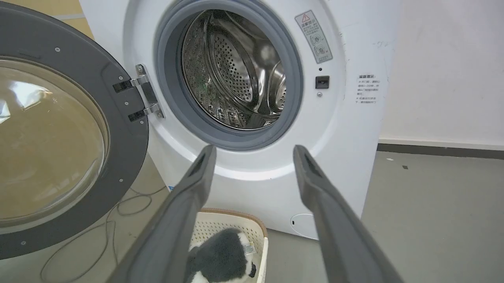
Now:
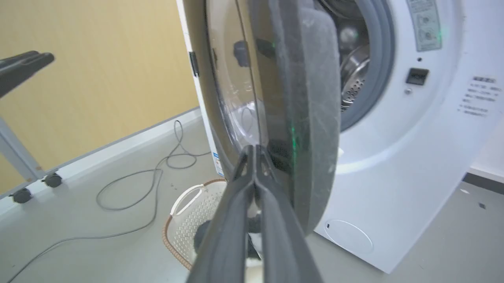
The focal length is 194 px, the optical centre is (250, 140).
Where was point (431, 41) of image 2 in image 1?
[325, 54]
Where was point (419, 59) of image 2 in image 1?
[320, 69]
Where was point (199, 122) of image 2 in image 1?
[147, 160]
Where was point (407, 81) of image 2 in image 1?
[316, 87]
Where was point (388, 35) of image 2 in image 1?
[293, 55]
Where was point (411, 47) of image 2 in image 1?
[312, 61]
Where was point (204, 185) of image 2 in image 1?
hidden
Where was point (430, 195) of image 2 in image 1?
[359, 170]
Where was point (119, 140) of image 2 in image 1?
hidden
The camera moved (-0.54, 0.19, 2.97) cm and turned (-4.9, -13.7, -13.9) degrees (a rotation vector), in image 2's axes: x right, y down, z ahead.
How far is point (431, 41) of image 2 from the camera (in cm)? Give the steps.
Same point in image 1: (325, 54)
Lens distortion: too large to triangulate
Depth ≈ 23.1 cm
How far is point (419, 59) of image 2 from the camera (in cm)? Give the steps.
Same point in image 1: (320, 69)
Lens distortion: too large to triangulate
Depth ≈ 24.8 cm
